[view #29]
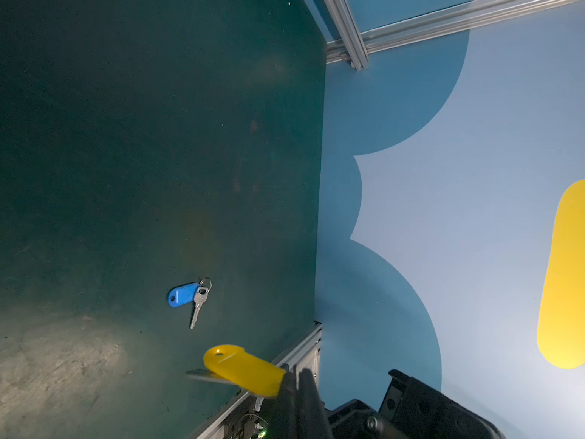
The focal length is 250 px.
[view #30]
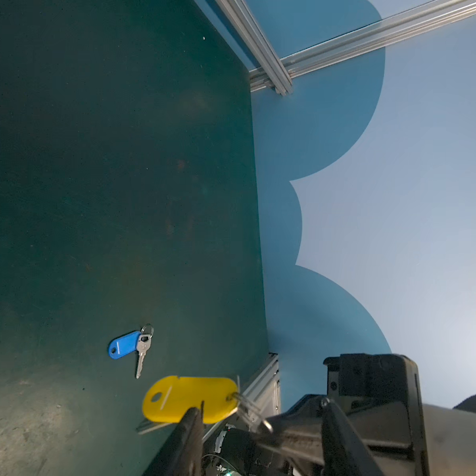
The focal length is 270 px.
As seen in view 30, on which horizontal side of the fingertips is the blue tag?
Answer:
left
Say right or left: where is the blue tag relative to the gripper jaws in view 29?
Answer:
left
